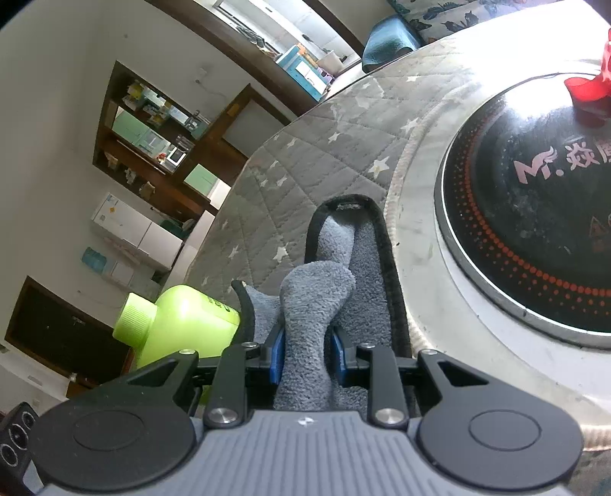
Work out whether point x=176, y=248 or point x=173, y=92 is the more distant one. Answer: point x=176, y=248
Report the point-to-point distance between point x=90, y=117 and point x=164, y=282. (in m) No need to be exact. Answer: 2.5
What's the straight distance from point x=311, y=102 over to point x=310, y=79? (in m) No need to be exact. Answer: 0.9
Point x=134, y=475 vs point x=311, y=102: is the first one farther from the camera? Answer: No.
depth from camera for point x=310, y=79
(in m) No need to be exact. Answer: 2.6
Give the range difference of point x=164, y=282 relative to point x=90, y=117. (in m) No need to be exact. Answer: 1.1
